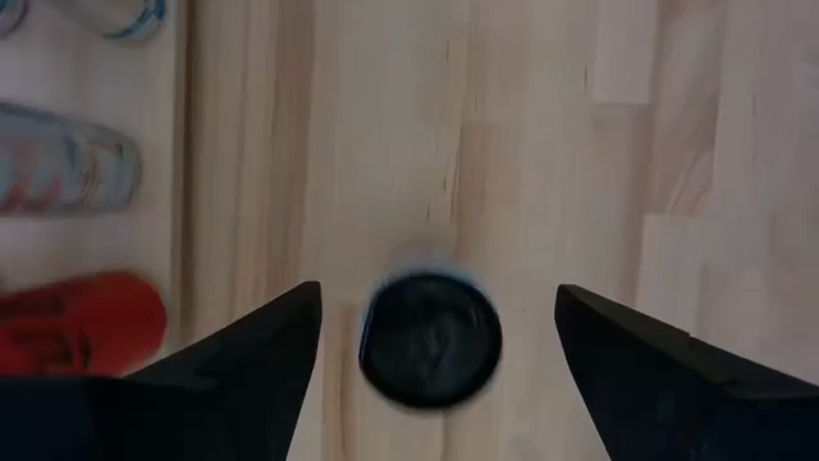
Query: Sideways distance, fingertips to the can seen at (69, 160)? Give it in centimetres.
Result: Just about 18.2 cm to the left.
Query: For the tool to point directly at the can seen at (69, 160), does it move up or down in the camera picture?
Result: Nudge it up.
Query: Quick check: fingertips to the can seen at (69, 160), along the approach axis, how far? Give it in centimetres.
Result: It's 10.8 cm.
